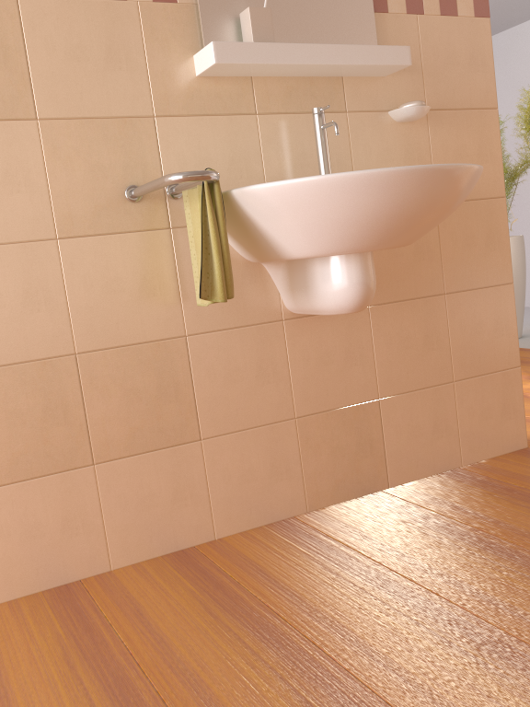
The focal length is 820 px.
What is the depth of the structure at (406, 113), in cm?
228.4
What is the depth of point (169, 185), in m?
1.811
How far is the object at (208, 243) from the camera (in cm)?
187.4
